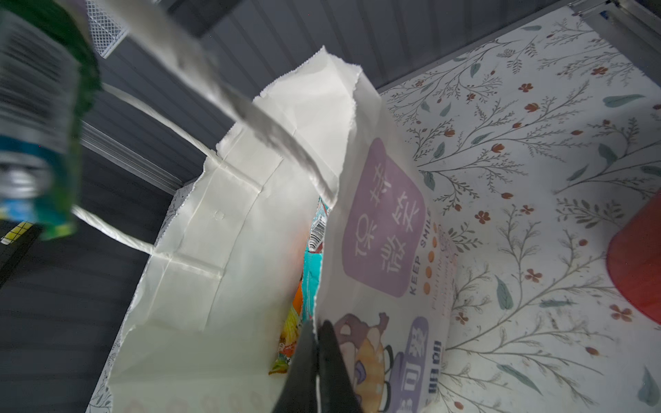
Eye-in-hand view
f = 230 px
The white paper bag at (250, 214) is at a depth of 21.8 cm.
The estimated distance from point (254, 277) to the white paper bag at (250, 214) is 6.1 cm.
Point (230, 276) lies at roughly 21.4 cm from the camera.
